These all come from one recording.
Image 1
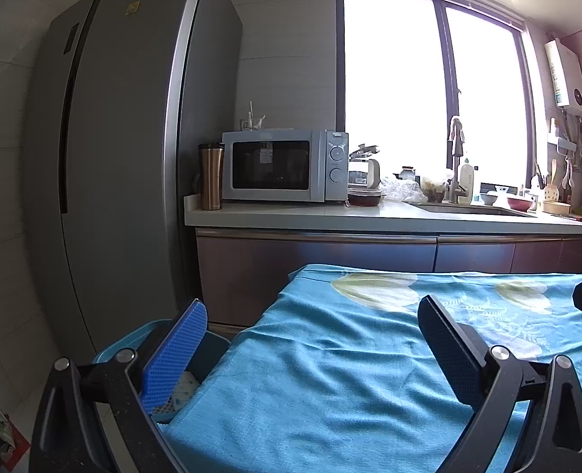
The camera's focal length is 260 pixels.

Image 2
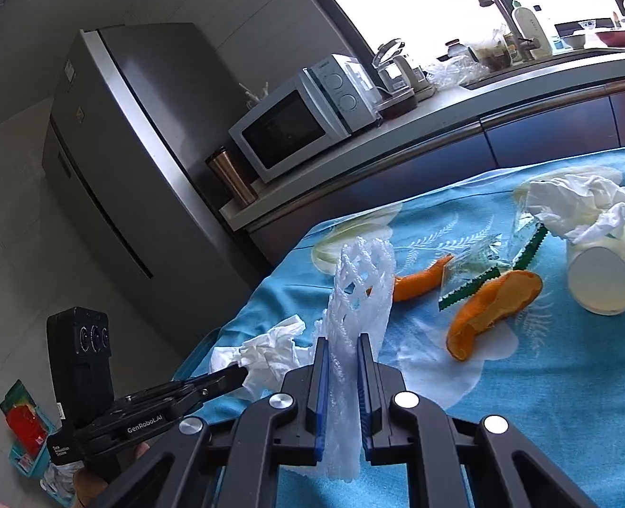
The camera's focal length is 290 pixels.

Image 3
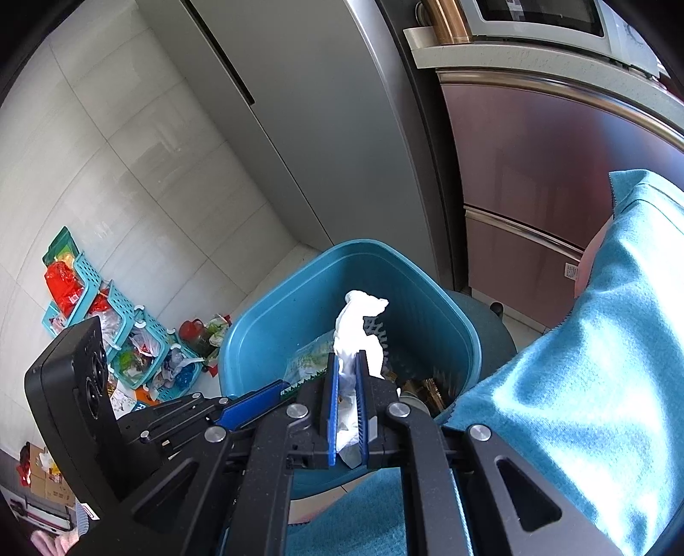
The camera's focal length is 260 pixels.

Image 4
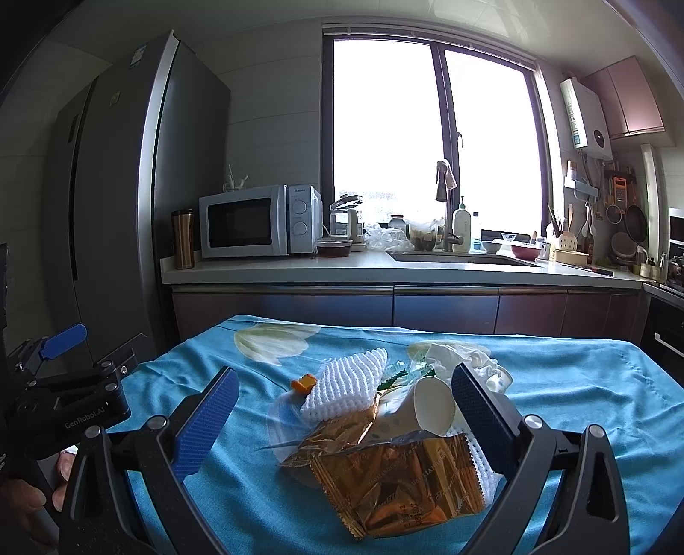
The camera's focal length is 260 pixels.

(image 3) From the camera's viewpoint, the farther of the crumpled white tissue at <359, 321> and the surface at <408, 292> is the surface at <408, 292>.
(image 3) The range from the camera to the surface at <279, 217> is 52 inches.
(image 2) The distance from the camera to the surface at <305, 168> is 31 inches.
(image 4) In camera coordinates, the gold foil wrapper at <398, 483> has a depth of 5 inches.
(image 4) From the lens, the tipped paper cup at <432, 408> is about 7 inches away.
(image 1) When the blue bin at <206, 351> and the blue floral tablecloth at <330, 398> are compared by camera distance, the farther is the blue bin.
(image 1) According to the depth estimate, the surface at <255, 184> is 36 inches from the camera.
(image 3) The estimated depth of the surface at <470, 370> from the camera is 6 inches.
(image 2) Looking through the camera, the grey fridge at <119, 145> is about 30 inches away.
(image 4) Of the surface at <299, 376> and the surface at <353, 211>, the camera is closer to the surface at <299, 376>.
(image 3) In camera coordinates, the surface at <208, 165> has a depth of 39 inches.
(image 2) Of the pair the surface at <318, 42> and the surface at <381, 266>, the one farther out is the surface at <318, 42>.
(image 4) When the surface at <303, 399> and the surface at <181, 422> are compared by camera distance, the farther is the surface at <303, 399>.
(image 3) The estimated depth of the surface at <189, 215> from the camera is 41 inches.
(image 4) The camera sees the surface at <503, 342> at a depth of 15 inches.
